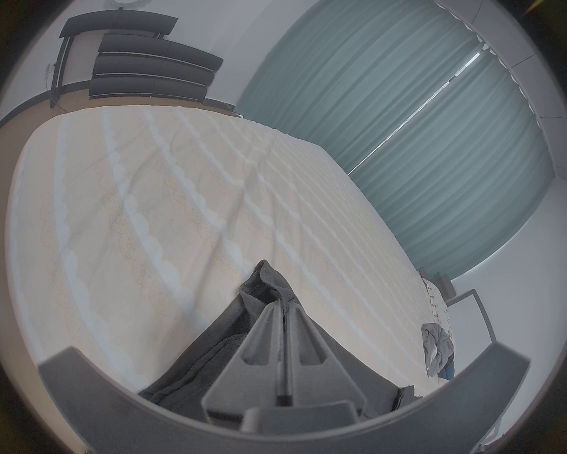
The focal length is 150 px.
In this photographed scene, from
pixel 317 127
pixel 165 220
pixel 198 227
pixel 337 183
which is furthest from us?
pixel 317 127

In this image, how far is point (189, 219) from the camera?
0.157 metres

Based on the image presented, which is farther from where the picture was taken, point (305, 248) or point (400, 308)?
point (400, 308)

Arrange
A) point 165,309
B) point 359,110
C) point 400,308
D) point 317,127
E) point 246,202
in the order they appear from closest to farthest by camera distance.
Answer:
1. point 165,309
2. point 246,202
3. point 400,308
4. point 359,110
5. point 317,127

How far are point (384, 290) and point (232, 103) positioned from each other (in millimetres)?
2246

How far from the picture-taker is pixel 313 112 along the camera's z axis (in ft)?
4.209

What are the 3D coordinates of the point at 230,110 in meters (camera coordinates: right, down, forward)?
(-0.662, -1.491, 1.610)

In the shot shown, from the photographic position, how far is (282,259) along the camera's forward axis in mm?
212

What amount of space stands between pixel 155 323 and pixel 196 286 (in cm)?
4.8

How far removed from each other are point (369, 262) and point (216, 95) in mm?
2072

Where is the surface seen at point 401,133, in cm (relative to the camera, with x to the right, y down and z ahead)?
(103.3, -81.7, 98.7)

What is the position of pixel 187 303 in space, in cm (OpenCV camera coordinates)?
(-8.2, 6.6, 11.1)

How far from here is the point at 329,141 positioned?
1327mm

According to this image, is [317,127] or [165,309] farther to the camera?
[317,127]

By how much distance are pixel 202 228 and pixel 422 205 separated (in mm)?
1691

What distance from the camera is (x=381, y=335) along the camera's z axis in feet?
0.831

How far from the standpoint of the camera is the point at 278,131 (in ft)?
1.989

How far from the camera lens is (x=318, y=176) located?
552mm

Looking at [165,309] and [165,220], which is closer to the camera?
[165,309]

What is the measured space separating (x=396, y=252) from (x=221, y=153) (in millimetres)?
954

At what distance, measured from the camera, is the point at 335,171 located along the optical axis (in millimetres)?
824

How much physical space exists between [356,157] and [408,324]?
52.82 inches

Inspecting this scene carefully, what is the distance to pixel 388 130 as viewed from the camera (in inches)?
40.86
